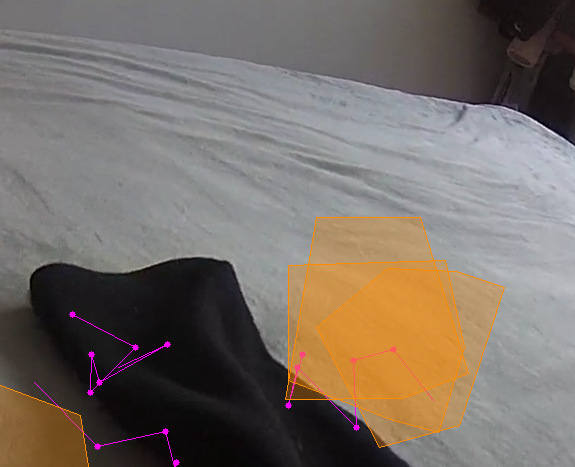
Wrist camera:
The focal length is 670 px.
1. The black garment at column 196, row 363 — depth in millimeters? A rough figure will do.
207
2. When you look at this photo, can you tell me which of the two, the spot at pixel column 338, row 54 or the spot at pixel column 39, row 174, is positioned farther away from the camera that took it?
spot at pixel column 338, row 54
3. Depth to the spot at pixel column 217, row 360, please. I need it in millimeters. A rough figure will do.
206
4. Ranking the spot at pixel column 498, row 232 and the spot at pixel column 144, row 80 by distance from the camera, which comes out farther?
spot at pixel column 144, row 80
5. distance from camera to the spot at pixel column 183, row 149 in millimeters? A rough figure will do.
502
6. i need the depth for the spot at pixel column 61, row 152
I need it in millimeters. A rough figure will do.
426
